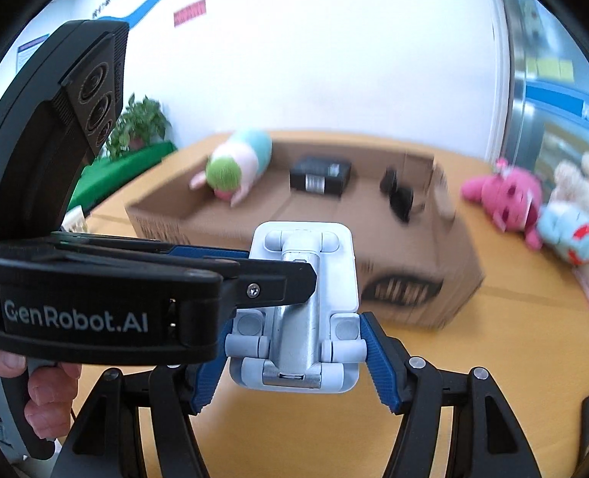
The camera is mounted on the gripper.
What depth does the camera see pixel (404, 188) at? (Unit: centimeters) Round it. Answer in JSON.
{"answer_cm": 34}
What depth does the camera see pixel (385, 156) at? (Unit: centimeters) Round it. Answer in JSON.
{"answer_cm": 44}
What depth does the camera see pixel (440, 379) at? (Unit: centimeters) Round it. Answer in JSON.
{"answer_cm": 6}
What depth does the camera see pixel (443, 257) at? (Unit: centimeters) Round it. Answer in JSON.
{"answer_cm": 26}
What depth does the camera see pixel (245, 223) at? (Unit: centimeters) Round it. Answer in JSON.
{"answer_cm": 38}
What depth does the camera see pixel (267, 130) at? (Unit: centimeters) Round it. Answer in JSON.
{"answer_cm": 102}
